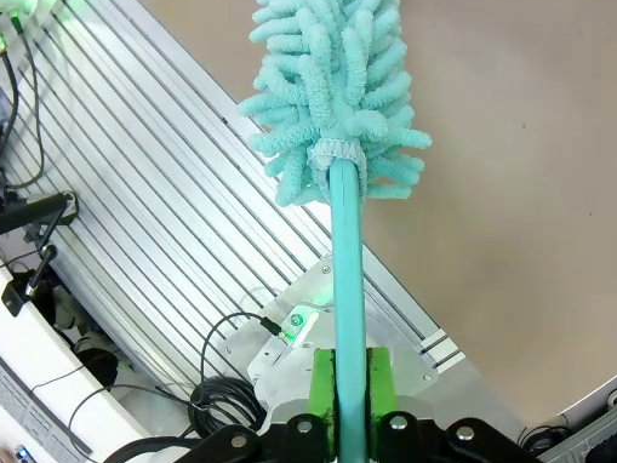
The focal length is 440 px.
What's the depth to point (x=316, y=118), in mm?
Maybe 140 millimetres.
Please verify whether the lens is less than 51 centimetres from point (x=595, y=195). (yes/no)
Yes
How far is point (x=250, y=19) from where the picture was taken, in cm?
Approximately 37.2 centimetres.
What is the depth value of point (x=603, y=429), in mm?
Close to 1111 millimetres.
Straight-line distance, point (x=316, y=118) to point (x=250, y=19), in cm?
I'd say 28.6 centimetres.
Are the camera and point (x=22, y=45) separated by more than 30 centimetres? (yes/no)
Yes
